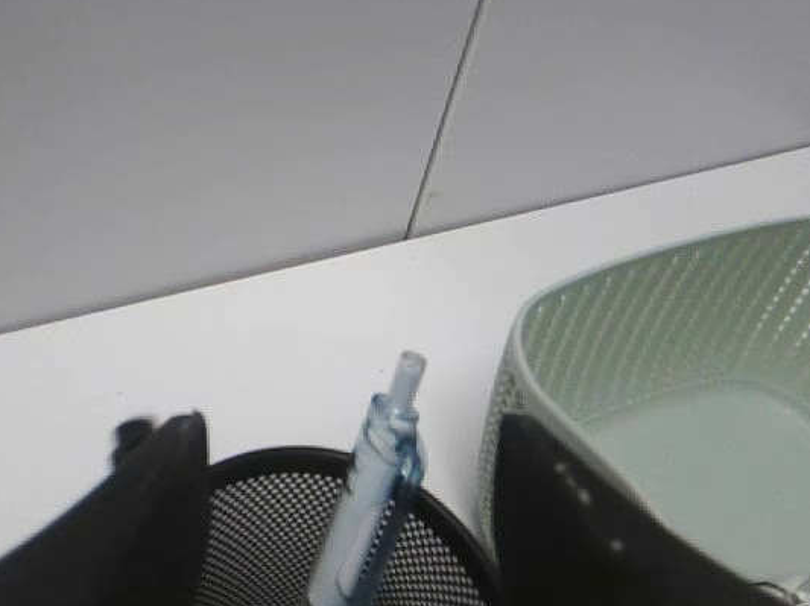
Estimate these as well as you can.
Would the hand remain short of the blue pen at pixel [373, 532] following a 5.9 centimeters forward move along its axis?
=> no
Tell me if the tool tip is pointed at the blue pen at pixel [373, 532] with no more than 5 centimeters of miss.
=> yes
